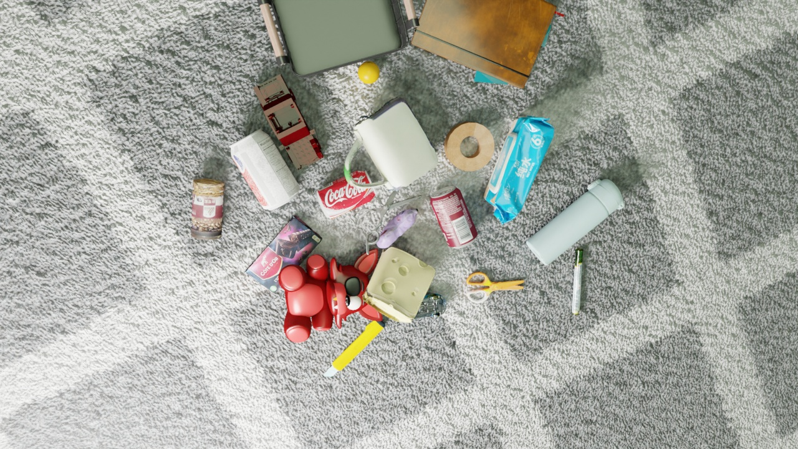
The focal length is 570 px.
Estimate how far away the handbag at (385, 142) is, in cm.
105.5
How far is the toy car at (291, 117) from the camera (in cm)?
104.2
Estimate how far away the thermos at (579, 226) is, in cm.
115.4
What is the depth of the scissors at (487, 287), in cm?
119.9
